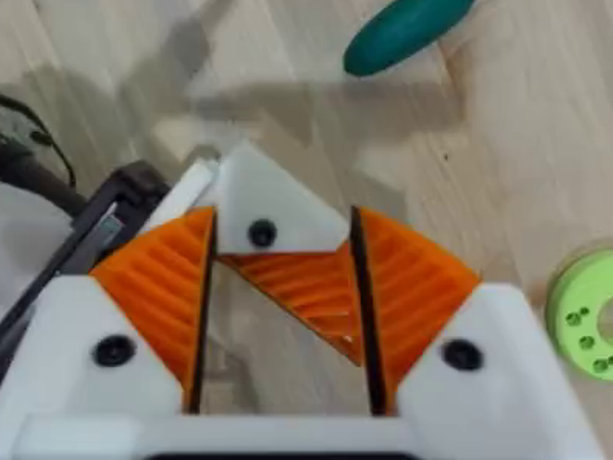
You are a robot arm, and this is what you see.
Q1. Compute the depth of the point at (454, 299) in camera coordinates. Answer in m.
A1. 0.137 meters

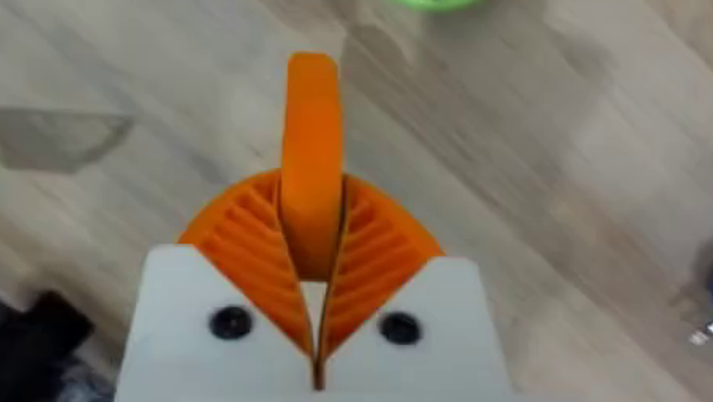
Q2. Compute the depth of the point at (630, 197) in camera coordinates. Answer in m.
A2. 0.363 meters

